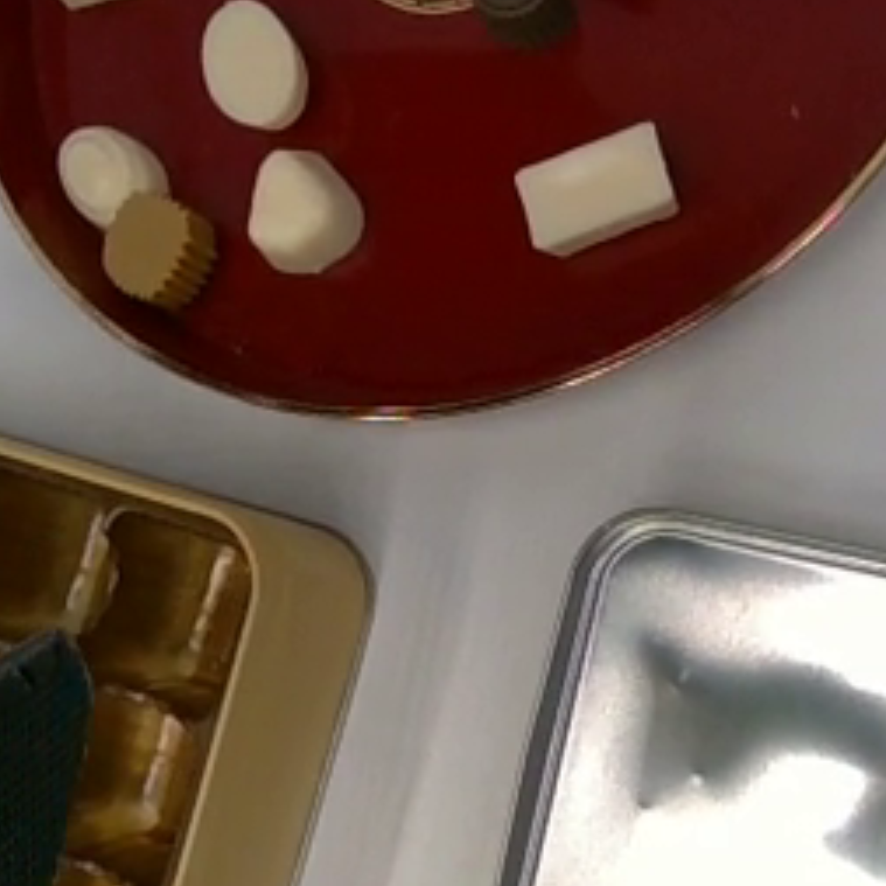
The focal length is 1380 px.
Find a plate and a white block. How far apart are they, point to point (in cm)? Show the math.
Plate: at (800, 22), depth ≈ 33.7 cm
White block: at (597, 194), depth ≈ 33.2 cm
Gap across the image ≈ 6.6 cm
Depth gap = 33.7 - 33.2 = 0.5 cm
Total distance = sqrt(gap across the image^2 + depth gap^2) = sqrt(6.6^2 + 0.5^2) = 6.6 cm
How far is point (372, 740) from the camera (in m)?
0.357
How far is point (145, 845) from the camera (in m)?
0.349
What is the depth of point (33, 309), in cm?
41.0
